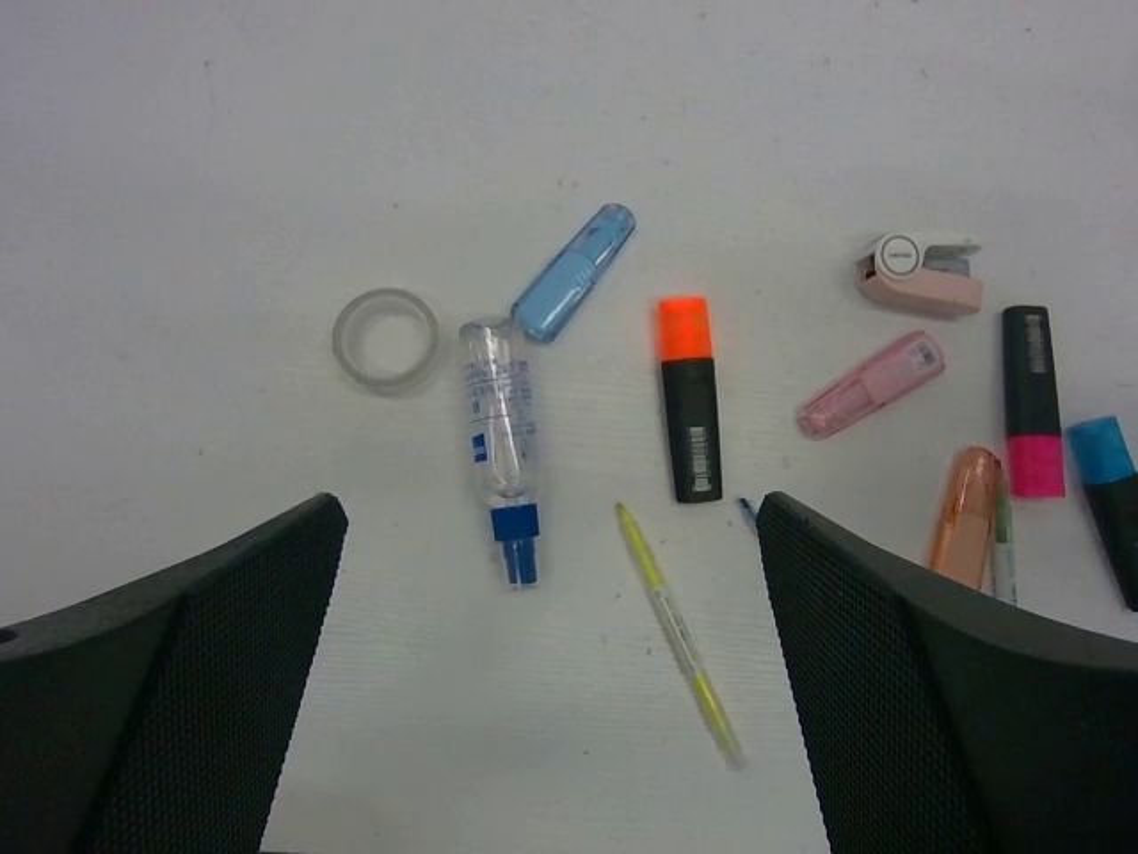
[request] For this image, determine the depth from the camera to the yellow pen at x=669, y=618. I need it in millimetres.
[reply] 346 mm, roughly.
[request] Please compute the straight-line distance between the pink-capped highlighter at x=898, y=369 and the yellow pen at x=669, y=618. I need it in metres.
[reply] Roughly 0.177 m.
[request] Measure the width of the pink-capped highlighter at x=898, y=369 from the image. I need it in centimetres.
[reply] About 2.4 cm, judging by the image.
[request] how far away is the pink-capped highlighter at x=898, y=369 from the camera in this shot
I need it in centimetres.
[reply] Roughly 36.3 cm.
